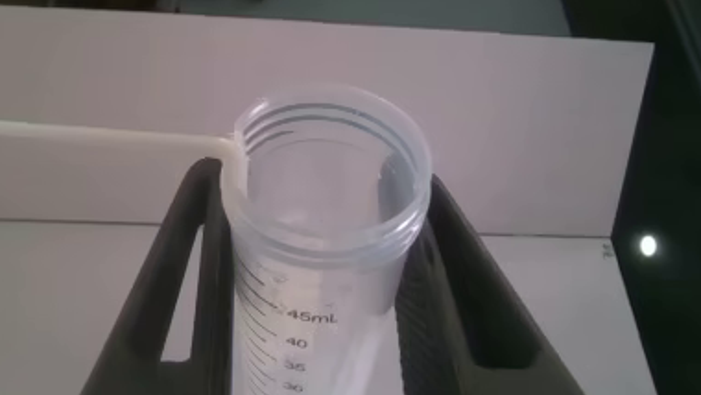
The range from the camera to the spot at pixel 85,63 is 102.8 cm.
The depth at the graduated tube at 320,288 is 10.4 cm.
Relative to the camera, the spot at pixel 142,150 sits at a depth of 108.7 cm.
Going straight from the spot at pixel 85,63 to the graduated tube at 320,288 covers 107.0 cm.
From the lens, the spot at pixel 272,2 is about 381.2 cm away.
The range from the camera to the spot at pixel 572,211 is 133.4 cm.
The distance between the lens and the spot at pixel 100,32 is 102.4 cm.
